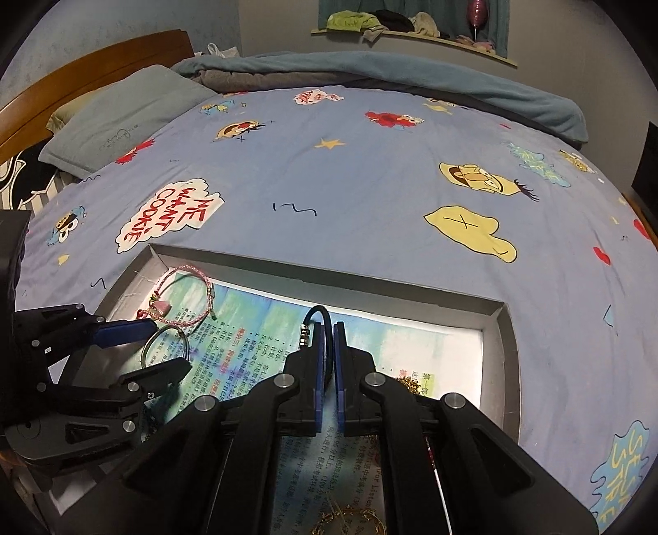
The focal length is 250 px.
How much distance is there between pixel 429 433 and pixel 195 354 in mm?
156

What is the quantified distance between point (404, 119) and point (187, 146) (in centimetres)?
48.2

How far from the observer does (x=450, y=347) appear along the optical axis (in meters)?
0.14

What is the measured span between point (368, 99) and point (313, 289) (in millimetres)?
684

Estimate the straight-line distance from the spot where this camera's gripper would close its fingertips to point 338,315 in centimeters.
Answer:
4.0

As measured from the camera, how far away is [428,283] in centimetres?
18.1

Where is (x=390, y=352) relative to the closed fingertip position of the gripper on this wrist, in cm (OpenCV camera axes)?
(3.9, 1.5, 1.8)

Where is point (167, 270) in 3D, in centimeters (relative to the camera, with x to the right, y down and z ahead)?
(-15.1, 0.1, 20.9)

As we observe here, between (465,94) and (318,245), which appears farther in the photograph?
(465,94)

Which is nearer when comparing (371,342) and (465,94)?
(371,342)

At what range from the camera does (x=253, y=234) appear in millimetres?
235

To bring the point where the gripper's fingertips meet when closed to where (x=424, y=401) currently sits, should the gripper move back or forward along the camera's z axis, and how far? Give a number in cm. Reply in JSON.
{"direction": "back", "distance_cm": 5.5}

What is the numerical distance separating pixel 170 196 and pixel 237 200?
0.402 ft

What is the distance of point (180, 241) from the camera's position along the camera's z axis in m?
0.24

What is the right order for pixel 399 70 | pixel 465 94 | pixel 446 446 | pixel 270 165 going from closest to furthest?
pixel 446 446, pixel 270 165, pixel 465 94, pixel 399 70

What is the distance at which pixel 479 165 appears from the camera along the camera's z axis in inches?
12.67

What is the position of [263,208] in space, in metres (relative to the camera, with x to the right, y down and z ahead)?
(-0.067, -0.067, 0.265)

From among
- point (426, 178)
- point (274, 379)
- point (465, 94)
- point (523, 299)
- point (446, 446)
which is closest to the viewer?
point (446, 446)

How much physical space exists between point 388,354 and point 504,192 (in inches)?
11.20

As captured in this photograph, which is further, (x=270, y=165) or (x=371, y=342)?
(x=270, y=165)

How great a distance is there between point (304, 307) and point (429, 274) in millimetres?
99

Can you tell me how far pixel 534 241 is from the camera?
8.07 inches

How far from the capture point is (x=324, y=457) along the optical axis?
0.361ft

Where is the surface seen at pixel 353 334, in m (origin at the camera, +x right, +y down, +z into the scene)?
(0.018, 0.042, 0.158)

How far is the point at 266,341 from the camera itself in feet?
0.53

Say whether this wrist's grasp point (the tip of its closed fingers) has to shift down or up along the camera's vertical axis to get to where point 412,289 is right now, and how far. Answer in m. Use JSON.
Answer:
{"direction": "up", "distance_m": 0.025}

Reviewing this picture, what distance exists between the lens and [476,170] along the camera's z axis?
31.0 centimetres
